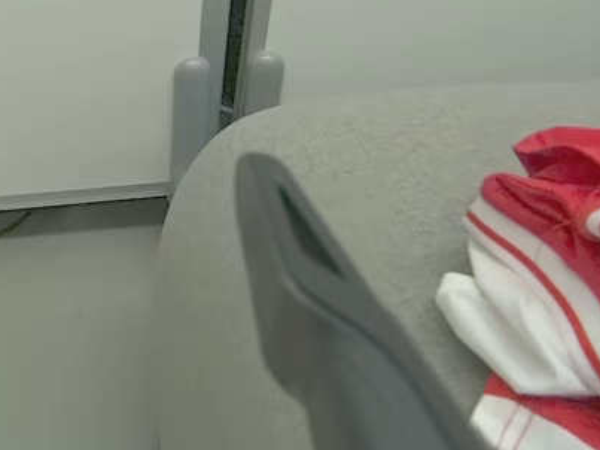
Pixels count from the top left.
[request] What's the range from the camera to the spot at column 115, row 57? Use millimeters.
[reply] around 724 millimeters
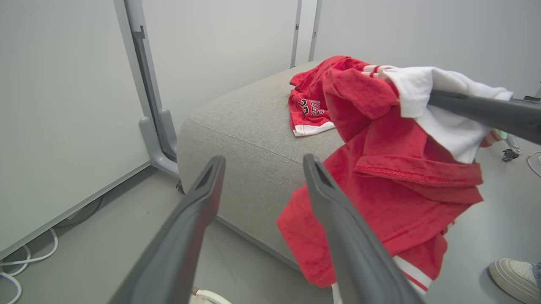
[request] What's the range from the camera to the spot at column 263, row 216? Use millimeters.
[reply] around 404 millimeters
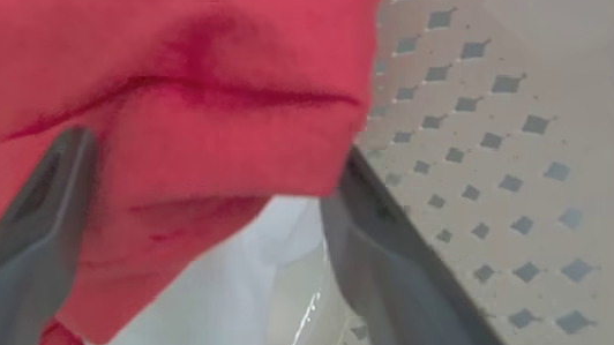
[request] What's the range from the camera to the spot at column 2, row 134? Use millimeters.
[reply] around 117 millimeters
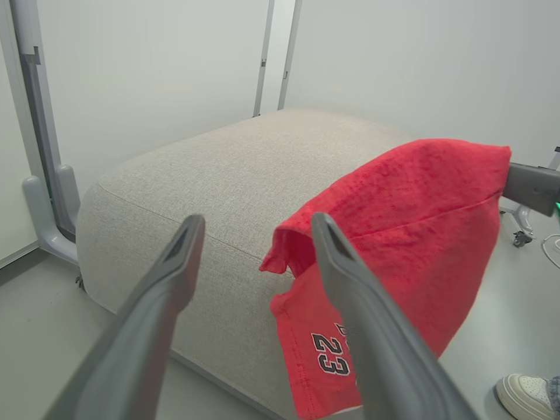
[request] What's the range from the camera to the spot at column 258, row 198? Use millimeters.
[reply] around 414 millimeters
